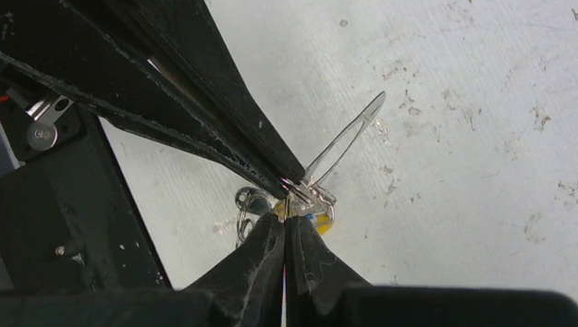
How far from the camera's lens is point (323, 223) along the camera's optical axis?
34.3 cm

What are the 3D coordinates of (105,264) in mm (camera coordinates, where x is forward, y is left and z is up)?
(362, 167, -92)

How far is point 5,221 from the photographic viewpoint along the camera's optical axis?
0.37m

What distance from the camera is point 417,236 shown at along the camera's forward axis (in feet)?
1.11

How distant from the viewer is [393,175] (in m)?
0.34

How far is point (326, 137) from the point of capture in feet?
1.16

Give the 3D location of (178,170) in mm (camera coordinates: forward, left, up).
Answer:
(365, 100, -6)

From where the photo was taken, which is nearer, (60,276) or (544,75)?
(544,75)

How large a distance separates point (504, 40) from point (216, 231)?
0.988 ft

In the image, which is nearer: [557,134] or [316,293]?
[316,293]

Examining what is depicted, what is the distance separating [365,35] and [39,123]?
0.31 metres

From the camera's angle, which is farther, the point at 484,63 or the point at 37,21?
the point at 484,63

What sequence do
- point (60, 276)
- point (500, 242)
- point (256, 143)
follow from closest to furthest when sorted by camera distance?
point (256, 143) < point (500, 242) < point (60, 276)

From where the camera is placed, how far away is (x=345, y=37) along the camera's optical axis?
0.36 meters

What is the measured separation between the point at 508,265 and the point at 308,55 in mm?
248

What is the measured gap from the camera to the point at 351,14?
0.36 meters

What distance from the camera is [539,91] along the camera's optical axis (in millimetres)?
339

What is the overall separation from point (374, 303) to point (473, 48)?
1.199ft

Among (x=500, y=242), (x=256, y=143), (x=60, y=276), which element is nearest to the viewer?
(x=256, y=143)

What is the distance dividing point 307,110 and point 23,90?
0.849ft

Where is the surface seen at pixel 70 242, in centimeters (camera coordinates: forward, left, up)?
(36.6, 20.0, -7.3)

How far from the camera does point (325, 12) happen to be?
36.2cm

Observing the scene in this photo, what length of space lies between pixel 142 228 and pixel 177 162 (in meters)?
0.07
